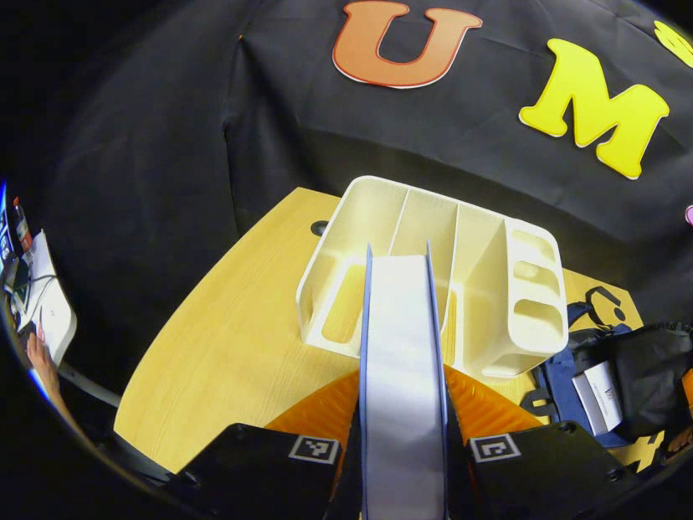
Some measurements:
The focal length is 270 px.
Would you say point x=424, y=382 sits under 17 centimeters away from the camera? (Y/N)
Y
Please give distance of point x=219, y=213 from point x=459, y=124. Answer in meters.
It comes to 0.729 meters.
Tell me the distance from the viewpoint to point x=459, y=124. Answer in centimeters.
Looks like 44.6 centimeters.
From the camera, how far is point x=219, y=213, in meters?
About 0.773 meters.
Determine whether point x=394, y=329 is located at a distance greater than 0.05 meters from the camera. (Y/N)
Y
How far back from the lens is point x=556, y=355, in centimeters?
Roughly 31.2 centimeters.
